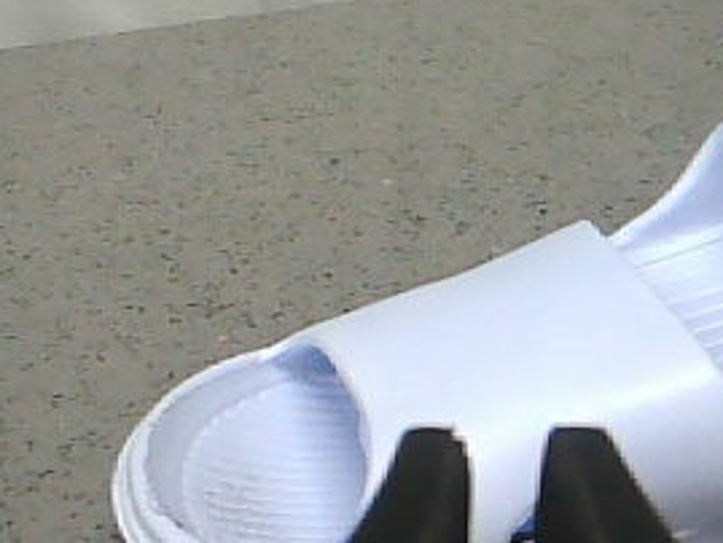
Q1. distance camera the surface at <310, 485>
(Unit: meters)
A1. 0.293 meters

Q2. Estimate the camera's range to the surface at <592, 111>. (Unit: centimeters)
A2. 51.8 centimeters

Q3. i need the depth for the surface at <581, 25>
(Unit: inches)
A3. 23.4 inches

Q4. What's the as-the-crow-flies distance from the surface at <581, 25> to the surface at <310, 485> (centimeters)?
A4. 35.7 centimeters

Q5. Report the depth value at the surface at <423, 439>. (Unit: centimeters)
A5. 11.0 centimeters

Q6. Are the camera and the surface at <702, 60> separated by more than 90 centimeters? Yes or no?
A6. no

